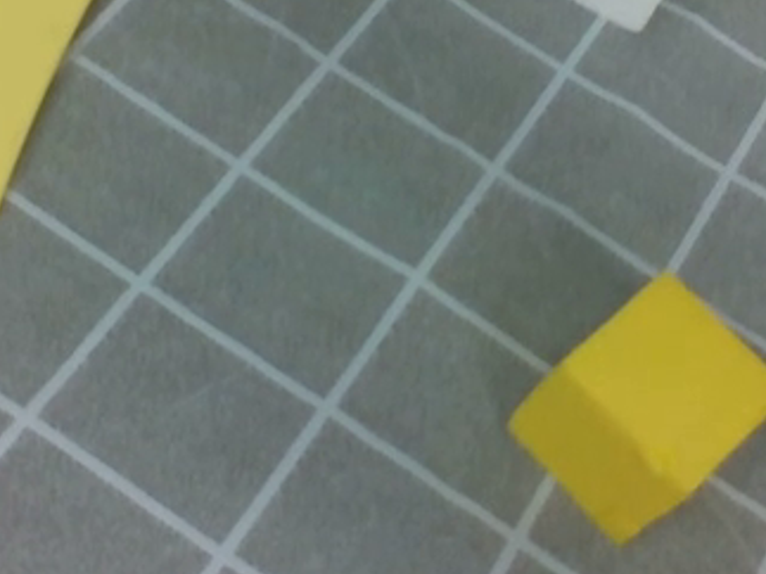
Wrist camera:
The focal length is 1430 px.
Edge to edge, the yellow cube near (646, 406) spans 0.046 metres.
